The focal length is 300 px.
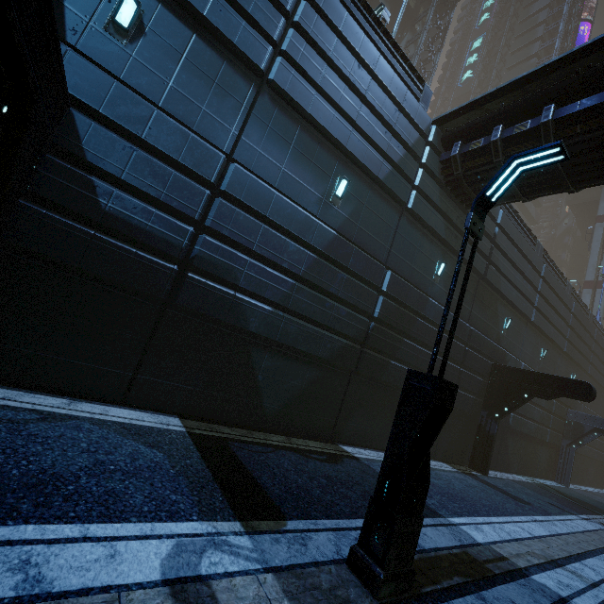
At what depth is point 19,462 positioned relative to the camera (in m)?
3.43

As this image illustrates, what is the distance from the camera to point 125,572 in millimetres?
2570

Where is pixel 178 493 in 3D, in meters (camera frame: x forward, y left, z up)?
(3.93, 1.60, -2.49)

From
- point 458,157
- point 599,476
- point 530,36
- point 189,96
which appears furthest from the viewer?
point 530,36

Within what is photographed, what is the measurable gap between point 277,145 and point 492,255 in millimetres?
11477

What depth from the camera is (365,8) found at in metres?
9.70

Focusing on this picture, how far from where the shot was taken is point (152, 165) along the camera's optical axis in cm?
614

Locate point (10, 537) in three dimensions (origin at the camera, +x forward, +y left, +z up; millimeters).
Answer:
(2490, 2401, -1942)

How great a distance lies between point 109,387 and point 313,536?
475 centimetres

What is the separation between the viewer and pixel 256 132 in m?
7.57

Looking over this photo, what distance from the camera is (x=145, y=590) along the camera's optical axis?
2424 mm

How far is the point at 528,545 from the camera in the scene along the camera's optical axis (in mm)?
6539

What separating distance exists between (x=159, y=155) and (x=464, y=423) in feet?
50.8

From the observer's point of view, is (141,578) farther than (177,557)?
No

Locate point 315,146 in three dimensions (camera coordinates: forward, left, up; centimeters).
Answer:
(858, -39, 441)

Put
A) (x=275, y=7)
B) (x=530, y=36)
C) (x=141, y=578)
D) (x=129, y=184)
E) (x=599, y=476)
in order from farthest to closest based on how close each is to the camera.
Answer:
(x=530, y=36) → (x=599, y=476) → (x=275, y=7) → (x=129, y=184) → (x=141, y=578)

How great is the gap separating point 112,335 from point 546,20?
6784 cm

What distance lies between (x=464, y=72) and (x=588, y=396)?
2252 inches

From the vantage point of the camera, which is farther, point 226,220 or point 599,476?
point 599,476

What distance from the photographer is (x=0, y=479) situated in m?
3.07

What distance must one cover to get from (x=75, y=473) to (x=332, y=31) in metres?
11.5

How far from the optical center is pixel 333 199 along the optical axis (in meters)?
9.02

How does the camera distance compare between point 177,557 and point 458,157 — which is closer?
point 177,557
